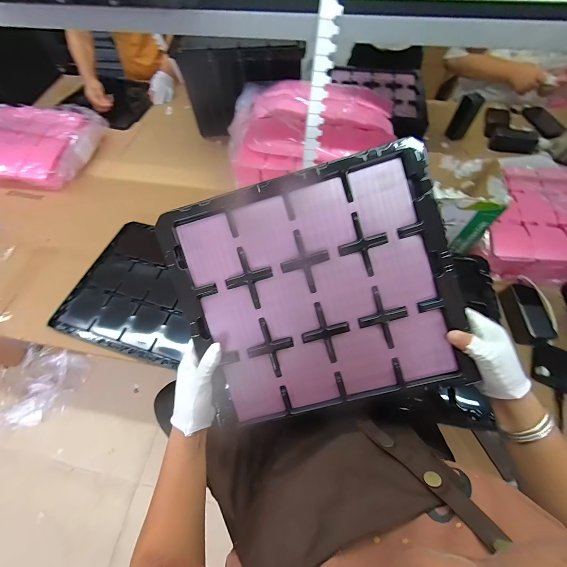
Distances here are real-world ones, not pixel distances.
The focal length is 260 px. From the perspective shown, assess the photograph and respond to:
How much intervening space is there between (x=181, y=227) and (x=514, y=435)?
0.53 m

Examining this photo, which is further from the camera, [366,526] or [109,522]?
[109,522]

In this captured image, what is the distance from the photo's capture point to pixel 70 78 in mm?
1232

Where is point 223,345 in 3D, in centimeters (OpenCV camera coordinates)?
(-8.8, 9.1, 38.2)

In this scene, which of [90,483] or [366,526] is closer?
[366,526]

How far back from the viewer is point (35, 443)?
1.12 metres

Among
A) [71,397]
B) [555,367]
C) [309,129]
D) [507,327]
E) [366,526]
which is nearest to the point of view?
[366,526]

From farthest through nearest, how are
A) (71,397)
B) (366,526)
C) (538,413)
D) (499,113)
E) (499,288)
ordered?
(71,397) > (499,113) > (499,288) > (538,413) > (366,526)

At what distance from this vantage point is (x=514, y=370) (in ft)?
1.06

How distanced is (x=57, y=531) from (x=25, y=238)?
1.12 meters

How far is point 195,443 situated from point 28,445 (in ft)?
4.30

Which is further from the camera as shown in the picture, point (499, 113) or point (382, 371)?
point (499, 113)

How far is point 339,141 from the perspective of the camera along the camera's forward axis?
25.75 inches

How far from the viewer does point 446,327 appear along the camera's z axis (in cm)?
35.6

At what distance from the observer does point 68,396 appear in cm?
123.5

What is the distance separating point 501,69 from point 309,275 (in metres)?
1.40

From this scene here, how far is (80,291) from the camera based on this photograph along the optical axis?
663mm

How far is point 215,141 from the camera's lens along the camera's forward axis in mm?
970

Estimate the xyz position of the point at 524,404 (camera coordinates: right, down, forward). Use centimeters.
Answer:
(30.5, 15.3, 33.1)

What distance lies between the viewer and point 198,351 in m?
0.38

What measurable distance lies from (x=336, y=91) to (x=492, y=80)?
953 mm

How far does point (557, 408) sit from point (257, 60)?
1.13 m

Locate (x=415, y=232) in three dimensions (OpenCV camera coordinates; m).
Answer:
(0.176, -0.068, 0.347)
